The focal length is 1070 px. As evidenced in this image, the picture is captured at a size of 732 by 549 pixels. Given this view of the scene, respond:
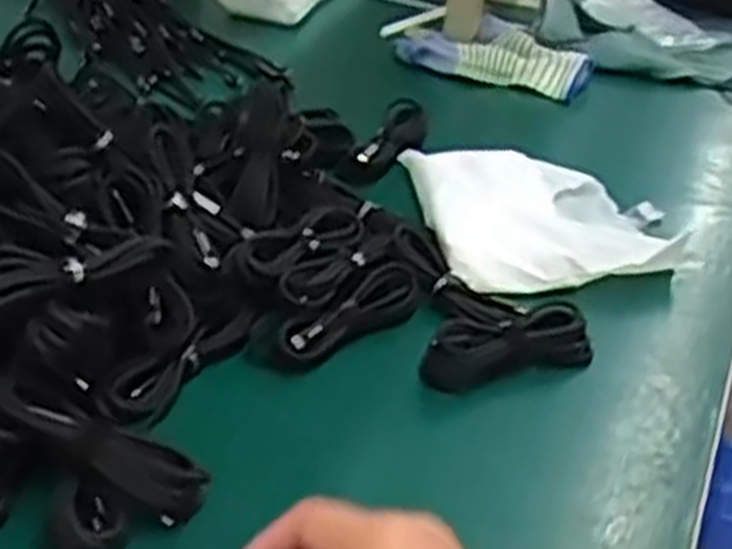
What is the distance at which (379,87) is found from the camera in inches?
42.24

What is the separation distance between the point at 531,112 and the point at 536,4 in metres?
0.216

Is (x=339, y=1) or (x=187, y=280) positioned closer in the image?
(x=187, y=280)

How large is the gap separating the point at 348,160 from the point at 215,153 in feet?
0.345

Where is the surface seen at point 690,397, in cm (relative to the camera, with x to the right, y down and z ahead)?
(19.9, 7.6, 64.9)

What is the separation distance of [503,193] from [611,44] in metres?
0.415

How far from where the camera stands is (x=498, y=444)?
614 millimetres

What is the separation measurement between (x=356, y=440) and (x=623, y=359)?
0.182 m

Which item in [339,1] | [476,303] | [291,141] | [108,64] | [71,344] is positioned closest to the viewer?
[71,344]

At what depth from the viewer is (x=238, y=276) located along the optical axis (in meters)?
0.642

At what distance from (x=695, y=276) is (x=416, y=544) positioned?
0.456 metres

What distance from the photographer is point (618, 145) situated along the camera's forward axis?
104.8cm

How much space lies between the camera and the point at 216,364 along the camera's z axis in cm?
65.0

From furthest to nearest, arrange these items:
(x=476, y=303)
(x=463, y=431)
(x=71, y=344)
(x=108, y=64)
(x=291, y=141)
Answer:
(x=108, y=64) → (x=291, y=141) → (x=476, y=303) → (x=463, y=431) → (x=71, y=344)

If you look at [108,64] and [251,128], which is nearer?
[251,128]

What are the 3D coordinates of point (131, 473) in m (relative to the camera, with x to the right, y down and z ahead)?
(-0.113, 0.096, 0.520)

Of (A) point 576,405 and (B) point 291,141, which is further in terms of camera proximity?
(B) point 291,141

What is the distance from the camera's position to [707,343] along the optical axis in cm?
70.9

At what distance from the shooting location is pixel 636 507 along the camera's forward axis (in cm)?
56.2

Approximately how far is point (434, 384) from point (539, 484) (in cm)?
8.4

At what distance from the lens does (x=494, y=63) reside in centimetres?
102.6

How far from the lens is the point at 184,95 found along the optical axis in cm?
94.5

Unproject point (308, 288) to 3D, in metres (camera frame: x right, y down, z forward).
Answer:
(-0.035, 0.008, 0.649)
